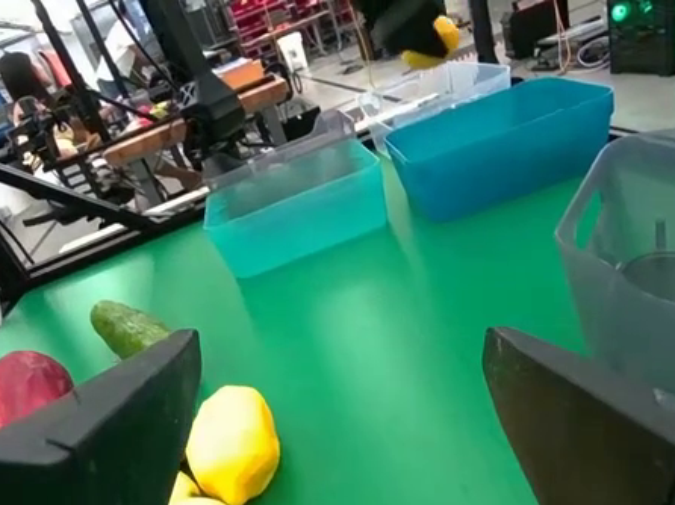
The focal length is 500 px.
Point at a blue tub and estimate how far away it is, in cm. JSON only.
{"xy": [516, 142], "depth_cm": 46.3}
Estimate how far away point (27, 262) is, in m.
0.871
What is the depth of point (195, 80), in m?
0.674
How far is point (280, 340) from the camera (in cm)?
44.0
